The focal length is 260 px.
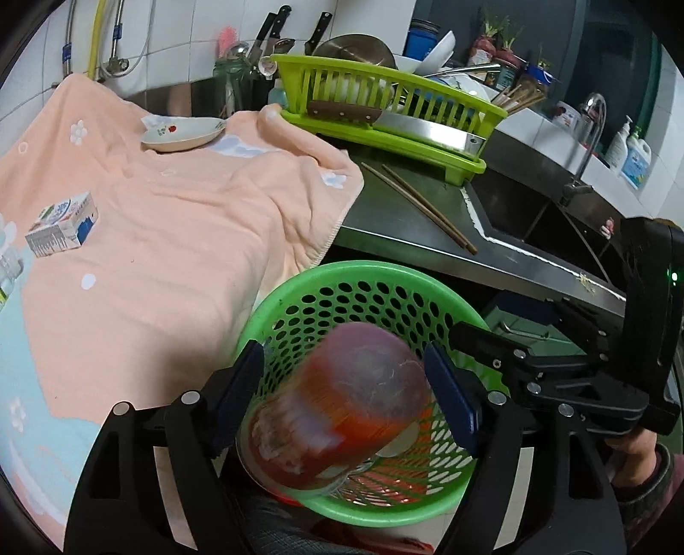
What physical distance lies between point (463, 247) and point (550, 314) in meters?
0.163

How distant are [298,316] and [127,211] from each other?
254 millimetres

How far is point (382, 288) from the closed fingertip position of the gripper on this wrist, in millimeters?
192

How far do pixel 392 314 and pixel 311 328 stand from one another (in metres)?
0.107

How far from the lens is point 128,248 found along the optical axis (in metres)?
0.201

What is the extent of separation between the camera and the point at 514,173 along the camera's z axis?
0.640 meters

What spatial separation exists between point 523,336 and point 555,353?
13.0cm

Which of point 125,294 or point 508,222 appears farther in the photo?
point 508,222

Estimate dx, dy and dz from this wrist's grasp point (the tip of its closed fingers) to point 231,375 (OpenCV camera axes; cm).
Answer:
(-4.0, 0.1, -4.6)

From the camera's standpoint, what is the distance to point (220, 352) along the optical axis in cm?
18.6

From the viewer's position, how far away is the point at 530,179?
2.082 ft

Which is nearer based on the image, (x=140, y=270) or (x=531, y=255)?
(x=140, y=270)

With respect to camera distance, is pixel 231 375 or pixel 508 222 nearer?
pixel 231 375

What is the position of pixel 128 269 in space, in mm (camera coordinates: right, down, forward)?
(-203, -6, 186)

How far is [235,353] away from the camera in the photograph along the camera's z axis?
0.201 metres

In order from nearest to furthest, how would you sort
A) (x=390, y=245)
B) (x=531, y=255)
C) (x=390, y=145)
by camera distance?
1. (x=390, y=245)
2. (x=531, y=255)
3. (x=390, y=145)

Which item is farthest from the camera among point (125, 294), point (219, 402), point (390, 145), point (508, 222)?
point (508, 222)

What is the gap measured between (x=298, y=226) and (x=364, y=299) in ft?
0.391

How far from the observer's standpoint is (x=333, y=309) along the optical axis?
32.1cm

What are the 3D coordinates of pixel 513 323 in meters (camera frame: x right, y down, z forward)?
(0.279, 0.079, 0.366)

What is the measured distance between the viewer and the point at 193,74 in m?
0.412

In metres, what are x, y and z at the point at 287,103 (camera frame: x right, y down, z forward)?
(-0.113, -0.339, 0.432)

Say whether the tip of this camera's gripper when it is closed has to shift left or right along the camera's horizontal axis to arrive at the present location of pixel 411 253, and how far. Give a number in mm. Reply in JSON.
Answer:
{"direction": "right", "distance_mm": 79}

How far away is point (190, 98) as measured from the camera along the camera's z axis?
43.6 cm

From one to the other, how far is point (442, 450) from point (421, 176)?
1.450 feet

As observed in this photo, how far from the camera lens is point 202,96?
17.74 inches

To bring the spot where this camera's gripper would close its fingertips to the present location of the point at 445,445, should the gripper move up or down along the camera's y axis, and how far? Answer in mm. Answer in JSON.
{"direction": "down", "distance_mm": 174}
